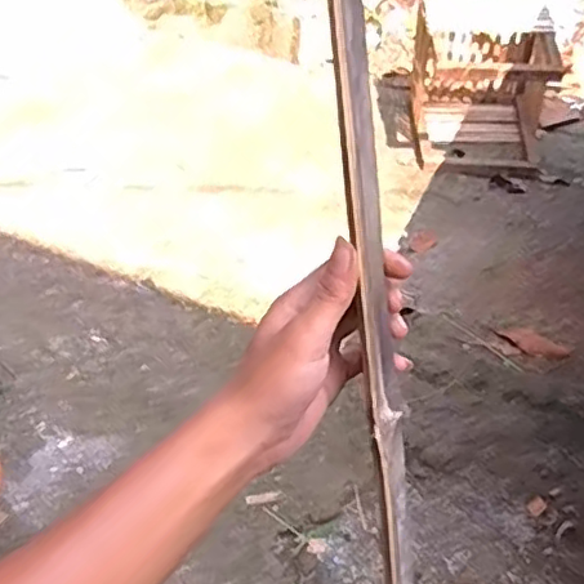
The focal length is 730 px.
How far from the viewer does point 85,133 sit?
1.688 metres

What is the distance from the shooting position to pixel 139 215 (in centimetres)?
151.5

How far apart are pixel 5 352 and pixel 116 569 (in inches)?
36.68

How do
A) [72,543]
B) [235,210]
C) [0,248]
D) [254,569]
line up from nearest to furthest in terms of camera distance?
[72,543]
[254,569]
[0,248]
[235,210]

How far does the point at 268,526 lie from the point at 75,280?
60.9 centimetres

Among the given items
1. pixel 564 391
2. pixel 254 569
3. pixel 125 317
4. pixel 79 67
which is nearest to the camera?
pixel 254 569

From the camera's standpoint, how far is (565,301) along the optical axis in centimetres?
134.5

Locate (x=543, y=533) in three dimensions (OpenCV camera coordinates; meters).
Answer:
(0.341, 0.327, 0.995)

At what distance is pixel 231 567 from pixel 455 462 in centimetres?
36.2

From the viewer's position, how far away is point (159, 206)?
5.052ft

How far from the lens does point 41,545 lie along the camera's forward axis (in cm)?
36.4

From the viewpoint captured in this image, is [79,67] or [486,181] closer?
[486,181]

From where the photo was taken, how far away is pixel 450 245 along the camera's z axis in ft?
4.827

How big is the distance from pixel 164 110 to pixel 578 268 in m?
1.044

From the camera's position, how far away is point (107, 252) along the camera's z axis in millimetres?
1442

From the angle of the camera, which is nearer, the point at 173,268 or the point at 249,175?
the point at 173,268

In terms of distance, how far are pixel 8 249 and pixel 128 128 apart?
1.562 feet

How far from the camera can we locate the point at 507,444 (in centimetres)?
109.6

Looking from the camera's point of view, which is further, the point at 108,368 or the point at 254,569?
the point at 108,368

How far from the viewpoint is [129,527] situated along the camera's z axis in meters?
0.371

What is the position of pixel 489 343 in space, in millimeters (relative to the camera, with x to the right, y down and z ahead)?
(340, 89, 1256)

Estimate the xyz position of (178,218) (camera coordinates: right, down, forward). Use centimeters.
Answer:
(-23.7, -15.3, 151.7)

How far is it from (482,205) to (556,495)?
728 millimetres
